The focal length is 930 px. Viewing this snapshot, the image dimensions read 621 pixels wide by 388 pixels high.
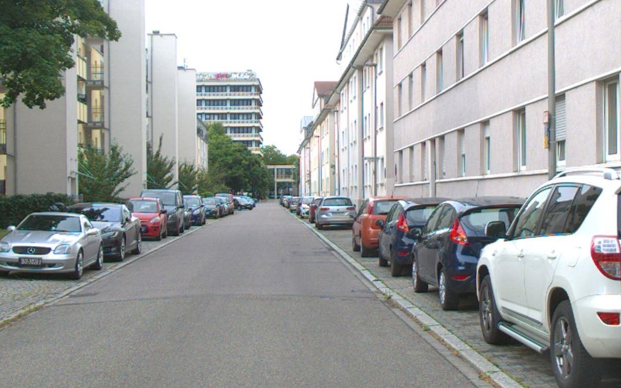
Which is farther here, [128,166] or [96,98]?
[96,98]

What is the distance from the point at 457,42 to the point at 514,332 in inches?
898

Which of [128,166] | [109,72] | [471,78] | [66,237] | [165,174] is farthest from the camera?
[165,174]

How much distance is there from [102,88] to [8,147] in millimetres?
27202

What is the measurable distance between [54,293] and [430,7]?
22611 mm

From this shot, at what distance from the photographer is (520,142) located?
2349cm

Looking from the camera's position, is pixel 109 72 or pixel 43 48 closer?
pixel 43 48

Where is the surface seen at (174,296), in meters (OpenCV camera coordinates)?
(-2.16, 1.55, 14.91)

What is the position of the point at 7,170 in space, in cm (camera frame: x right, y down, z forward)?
(-1498, -108, 4659)

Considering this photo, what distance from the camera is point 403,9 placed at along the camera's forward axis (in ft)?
140

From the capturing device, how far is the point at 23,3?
3071 centimetres

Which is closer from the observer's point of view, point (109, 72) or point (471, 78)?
point (471, 78)

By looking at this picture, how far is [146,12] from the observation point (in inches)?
2643

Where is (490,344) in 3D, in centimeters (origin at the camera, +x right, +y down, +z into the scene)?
(188, 149, 964)

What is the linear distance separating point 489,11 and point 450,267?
15.1m

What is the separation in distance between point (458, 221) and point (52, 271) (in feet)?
32.0

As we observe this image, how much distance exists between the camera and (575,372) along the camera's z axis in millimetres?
7135

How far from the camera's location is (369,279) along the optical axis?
17746mm

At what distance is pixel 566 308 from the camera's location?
7.17 meters

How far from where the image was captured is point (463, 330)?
414 inches

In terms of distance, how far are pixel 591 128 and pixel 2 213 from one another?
2517 centimetres

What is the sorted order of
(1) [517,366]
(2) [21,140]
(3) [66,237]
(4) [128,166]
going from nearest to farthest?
(1) [517,366] → (3) [66,237] → (2) [21,140] → (4) [128,166]

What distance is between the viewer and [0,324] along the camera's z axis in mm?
12316
